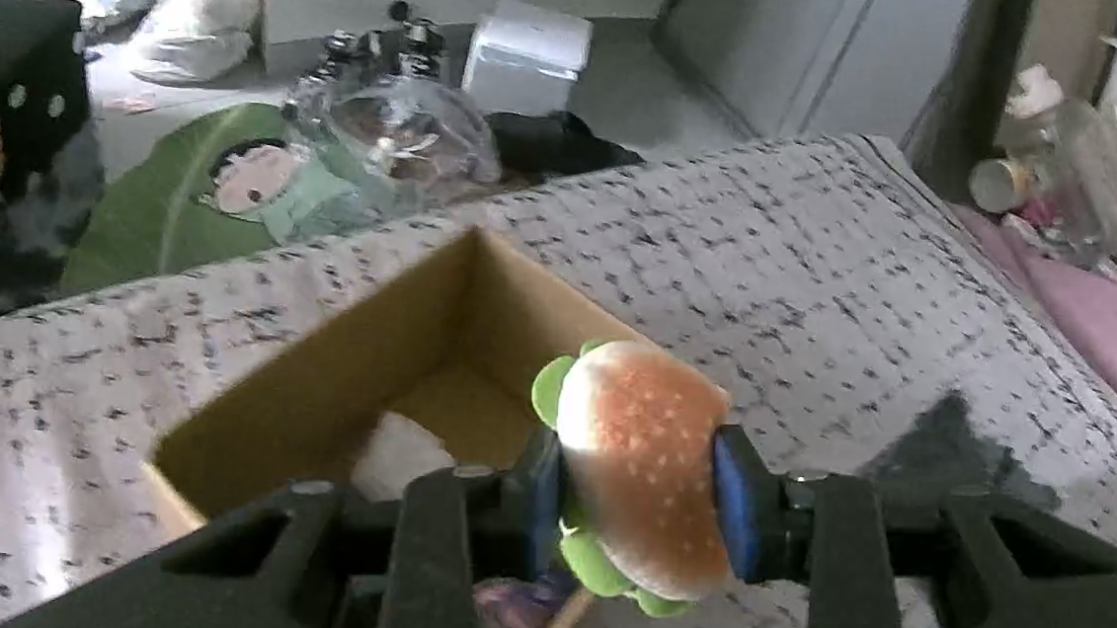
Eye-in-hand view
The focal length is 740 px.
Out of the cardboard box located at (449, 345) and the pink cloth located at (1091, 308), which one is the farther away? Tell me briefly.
The more distant is the pink cloth.
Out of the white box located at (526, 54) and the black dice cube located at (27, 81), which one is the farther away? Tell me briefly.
The more distant is the white box.
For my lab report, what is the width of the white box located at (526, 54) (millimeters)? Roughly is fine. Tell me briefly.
Close to 201 mm.
